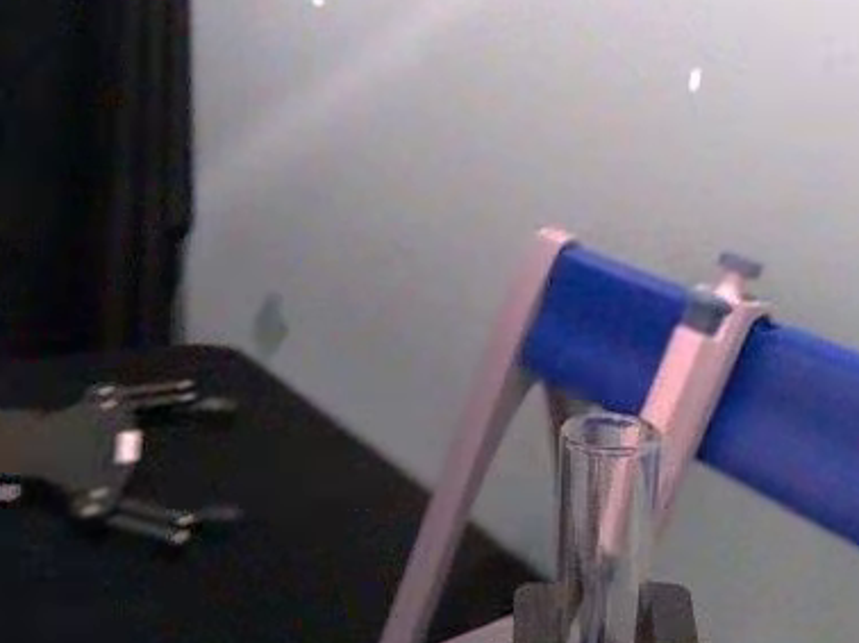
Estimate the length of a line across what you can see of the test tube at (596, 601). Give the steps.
True size ~ 1.3 cm
Edge pixels: (561, 601), (640, 602)
Size in pixels = sqrt((640 - 561)**2 + (602 - 601)**2) = 79 px
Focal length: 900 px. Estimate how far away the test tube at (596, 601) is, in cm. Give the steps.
Depth = focal length * true size / size in pixels = 900 * 1.3 / 79 = 14.8 cm
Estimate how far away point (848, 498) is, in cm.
34.6
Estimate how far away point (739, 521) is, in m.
0.533
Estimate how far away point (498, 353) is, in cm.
47.9
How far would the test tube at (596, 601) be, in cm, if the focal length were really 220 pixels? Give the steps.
Depth = focal length * true size / size in pixels = 220 * 1.3 / 79 = 3.6 cm
